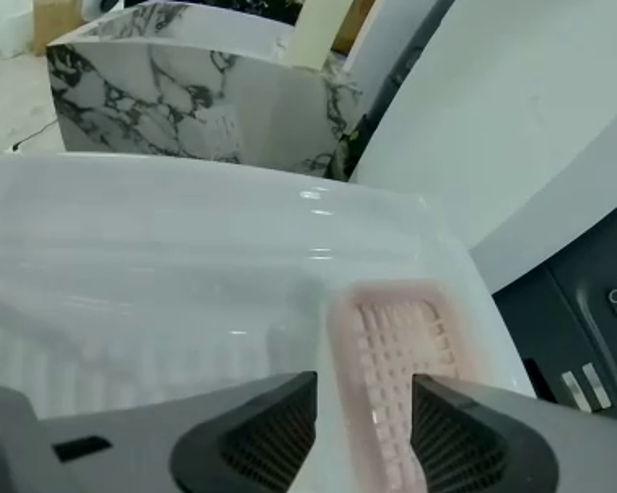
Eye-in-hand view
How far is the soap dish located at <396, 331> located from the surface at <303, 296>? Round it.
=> ~0.06 metres
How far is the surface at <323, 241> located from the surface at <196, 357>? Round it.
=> ~0.10 metres
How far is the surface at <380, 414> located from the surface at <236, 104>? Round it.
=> ~0.40 metres
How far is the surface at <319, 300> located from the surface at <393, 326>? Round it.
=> ~0.05 metres
